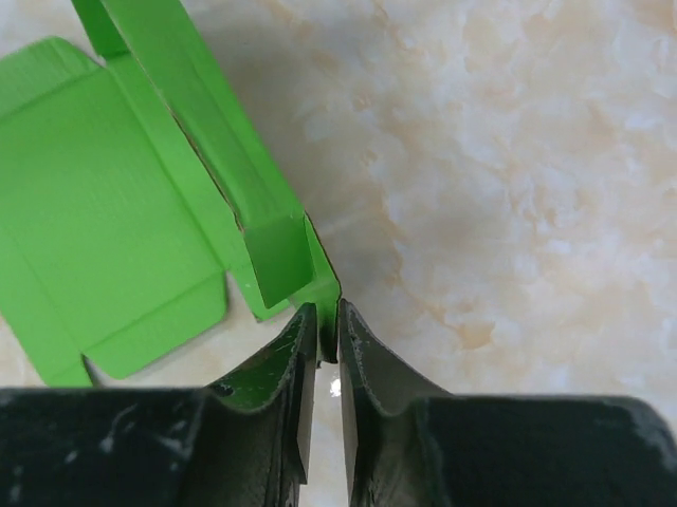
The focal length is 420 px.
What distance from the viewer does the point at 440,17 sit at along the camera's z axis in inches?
8.49

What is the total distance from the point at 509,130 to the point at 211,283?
0.572 ft

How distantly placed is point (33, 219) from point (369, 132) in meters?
0.173

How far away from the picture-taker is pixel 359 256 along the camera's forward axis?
213 mm

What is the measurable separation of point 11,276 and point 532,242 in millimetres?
265

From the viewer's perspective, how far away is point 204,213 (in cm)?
20.7

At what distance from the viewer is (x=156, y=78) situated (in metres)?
0.122

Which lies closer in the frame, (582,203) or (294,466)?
(294,466)

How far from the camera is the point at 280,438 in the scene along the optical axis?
5.6cm

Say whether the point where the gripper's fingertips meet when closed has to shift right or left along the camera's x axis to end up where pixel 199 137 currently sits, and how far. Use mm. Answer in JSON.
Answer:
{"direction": "left", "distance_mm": 38}

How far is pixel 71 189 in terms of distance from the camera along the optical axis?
7.99 inches

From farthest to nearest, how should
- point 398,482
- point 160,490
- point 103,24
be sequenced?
1. point 103,24
2. point 398,482
3. point 160,490

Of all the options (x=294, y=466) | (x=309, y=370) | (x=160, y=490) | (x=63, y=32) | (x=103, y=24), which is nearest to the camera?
(x=160, y=490)

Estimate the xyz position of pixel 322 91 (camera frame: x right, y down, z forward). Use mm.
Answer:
(-8, -85, 211)

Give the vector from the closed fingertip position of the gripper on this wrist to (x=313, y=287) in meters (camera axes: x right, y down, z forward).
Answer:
(-0.005, -0.010, -0.006)

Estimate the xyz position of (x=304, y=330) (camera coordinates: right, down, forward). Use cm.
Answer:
(-0.9, 2.0, 11.5)

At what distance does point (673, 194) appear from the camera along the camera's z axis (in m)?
0.224

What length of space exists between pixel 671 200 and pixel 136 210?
0.283 meters

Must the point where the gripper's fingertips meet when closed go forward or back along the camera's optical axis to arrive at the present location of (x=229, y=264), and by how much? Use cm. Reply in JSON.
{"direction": "forward", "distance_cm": 5.9}

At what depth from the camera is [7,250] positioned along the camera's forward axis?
0.659 ft

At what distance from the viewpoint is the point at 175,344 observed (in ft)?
0.677

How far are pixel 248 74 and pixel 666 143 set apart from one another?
8.97 inches

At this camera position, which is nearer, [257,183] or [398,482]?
[398,482]

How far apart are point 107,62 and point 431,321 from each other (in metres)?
0.208

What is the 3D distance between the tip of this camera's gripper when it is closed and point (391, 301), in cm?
7.2

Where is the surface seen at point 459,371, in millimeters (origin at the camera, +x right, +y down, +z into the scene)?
(63, 60, 216)

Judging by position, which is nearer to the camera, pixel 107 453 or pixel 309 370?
pixel 107 453
